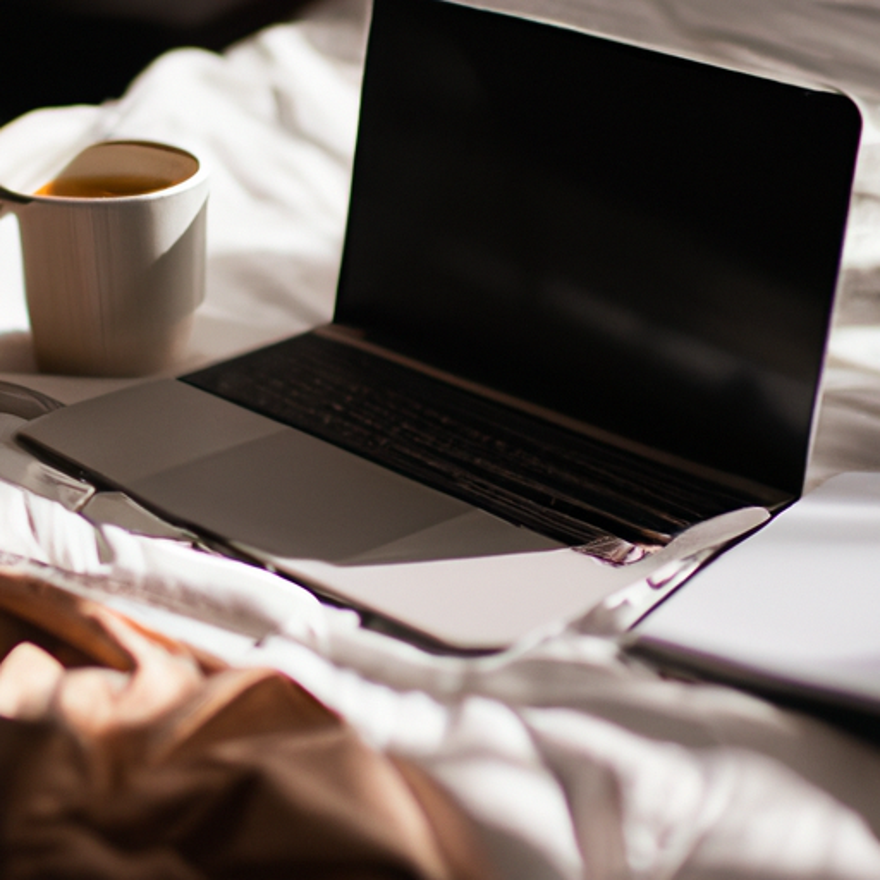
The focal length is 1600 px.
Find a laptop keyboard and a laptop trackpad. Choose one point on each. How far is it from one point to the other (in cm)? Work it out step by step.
Laptop keyboard: pixel (466, 442), depth ≈ 69.1 cm
Laptop trackpad: pixel (298, 499), depth ≈ 63.6 cm
Gap in the image plane ≈ 7.2 cm
Depth gap = 69.1 - 63.6 = 5.5 cm
Total distance = √(gap in the image plane² + depth gap²) = √(7.2² + 5.5²) = 9.1 cm
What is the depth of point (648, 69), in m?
0.67
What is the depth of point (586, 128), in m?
0.69
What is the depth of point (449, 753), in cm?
51.1
